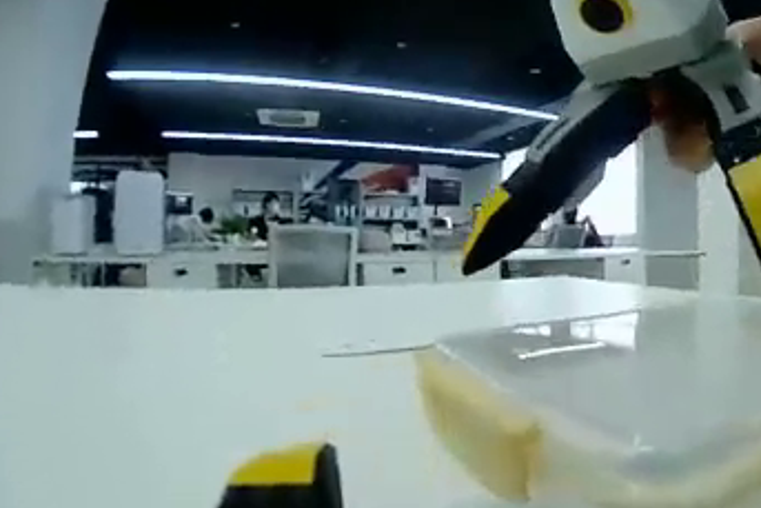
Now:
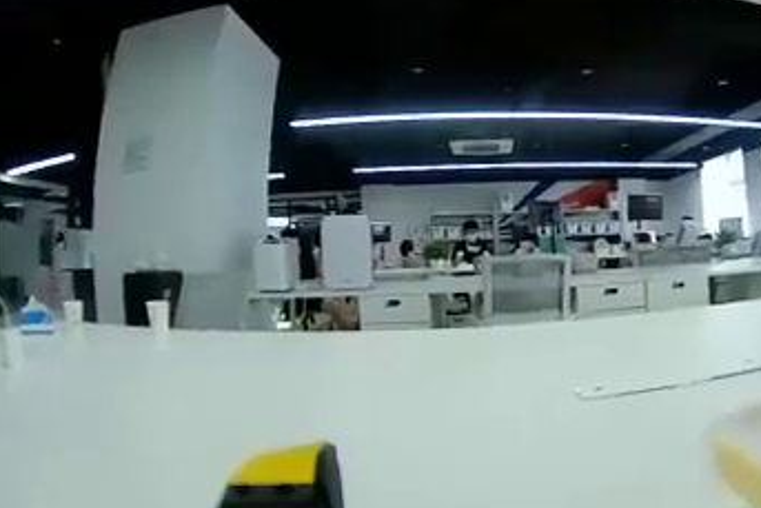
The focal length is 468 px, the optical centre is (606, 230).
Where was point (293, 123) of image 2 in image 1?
[110, 73]
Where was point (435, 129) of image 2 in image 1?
[247, 94]
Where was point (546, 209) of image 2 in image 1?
[345, 188]
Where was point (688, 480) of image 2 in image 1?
[431, 452]
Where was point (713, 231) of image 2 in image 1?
hidden
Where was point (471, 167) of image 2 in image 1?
[276, 140]
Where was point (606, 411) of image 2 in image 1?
[349, 369]
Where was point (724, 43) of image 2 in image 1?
[543, 30]
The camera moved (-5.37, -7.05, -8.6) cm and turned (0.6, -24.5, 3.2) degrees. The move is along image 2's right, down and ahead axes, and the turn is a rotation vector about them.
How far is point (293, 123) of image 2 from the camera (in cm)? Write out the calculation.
Match in image 1: (110, 73)
Lens distortion: too large to triangulate
Depth ≈ 456.8 cm
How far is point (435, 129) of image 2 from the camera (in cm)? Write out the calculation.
Match in image 1: (247, 94)
Lens distortion: too large to triangulate
Depth ≈ 545.1 cm
